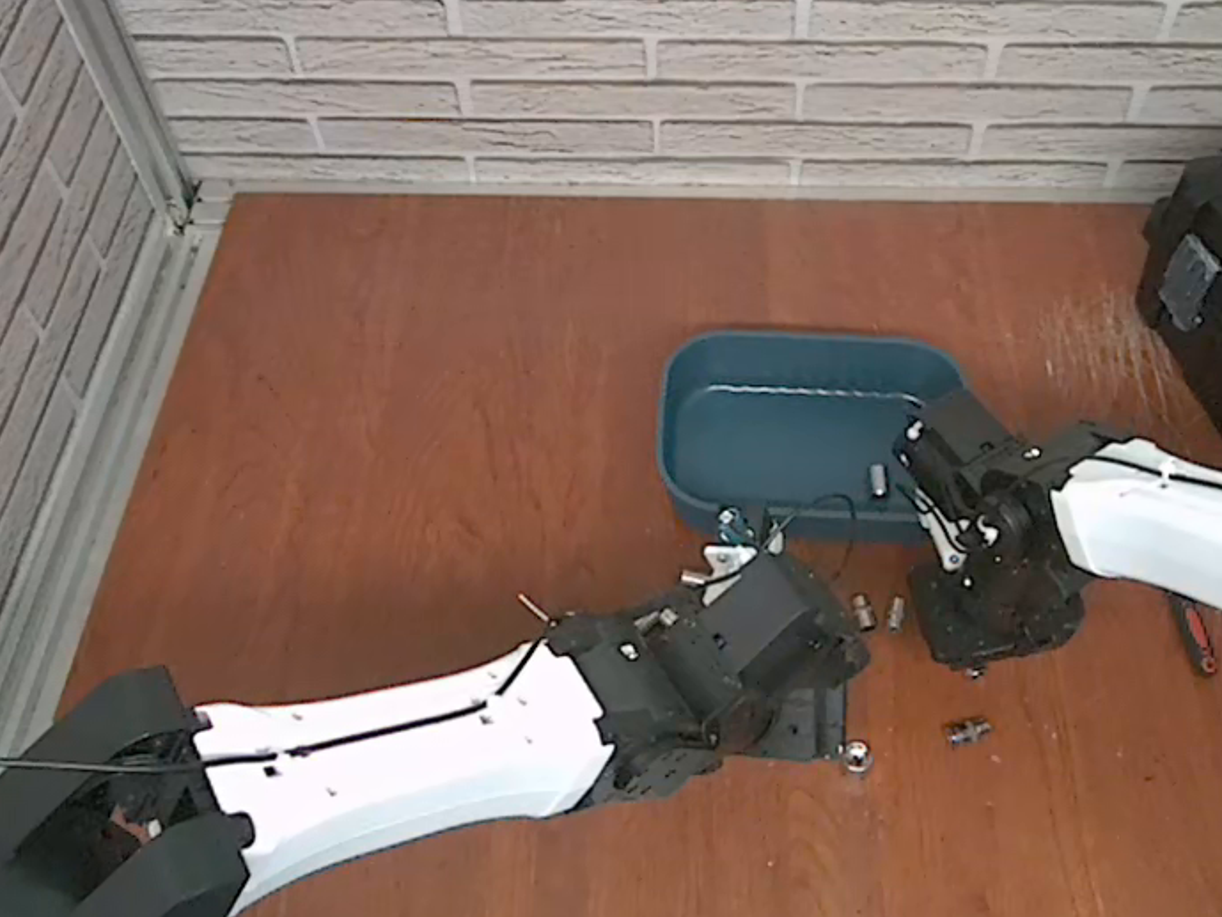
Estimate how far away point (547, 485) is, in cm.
104.8
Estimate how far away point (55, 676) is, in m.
0.939
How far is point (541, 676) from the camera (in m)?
0.576
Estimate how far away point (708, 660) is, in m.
0.644
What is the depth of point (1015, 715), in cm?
91.4
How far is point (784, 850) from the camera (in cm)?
85.5
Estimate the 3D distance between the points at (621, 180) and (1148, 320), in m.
0.510
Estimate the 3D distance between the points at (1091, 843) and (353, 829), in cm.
55.8
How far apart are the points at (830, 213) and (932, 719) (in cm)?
50.3
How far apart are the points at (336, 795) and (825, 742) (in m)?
0.343
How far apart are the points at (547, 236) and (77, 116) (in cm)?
41.2
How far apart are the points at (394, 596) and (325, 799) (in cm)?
49.9
